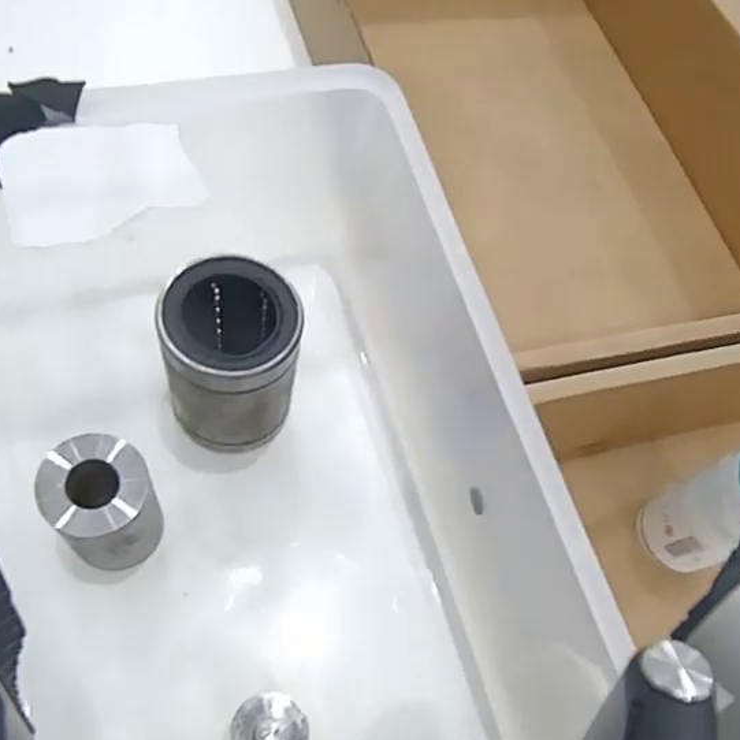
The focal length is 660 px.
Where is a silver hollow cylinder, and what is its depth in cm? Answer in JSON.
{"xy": [96, 495], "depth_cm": 23.1}
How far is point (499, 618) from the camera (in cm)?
24.0
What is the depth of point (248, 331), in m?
0.257
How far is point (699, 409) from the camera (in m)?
0.291
